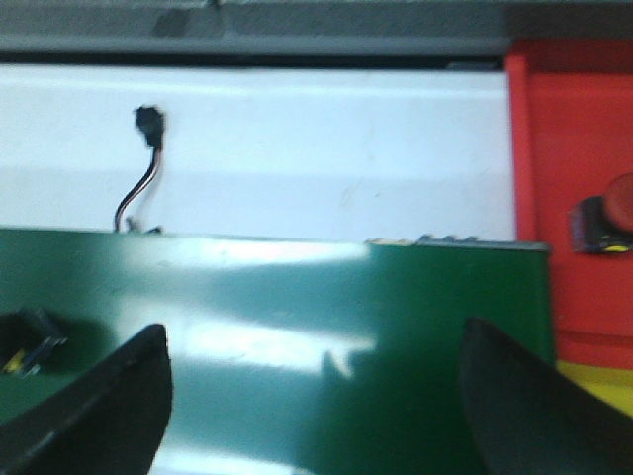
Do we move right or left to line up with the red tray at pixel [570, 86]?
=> Looks like right.
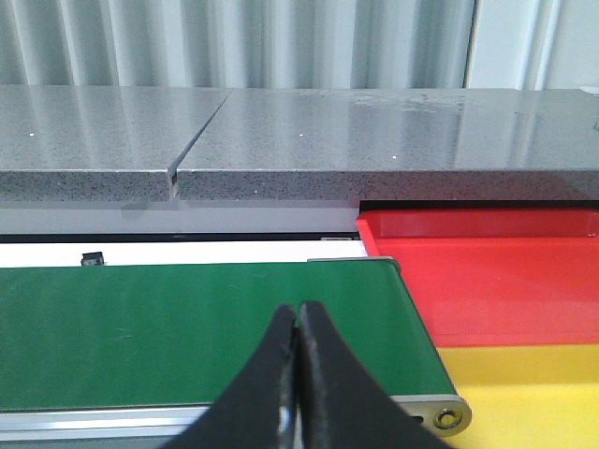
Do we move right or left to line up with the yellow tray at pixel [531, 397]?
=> Looks like right.
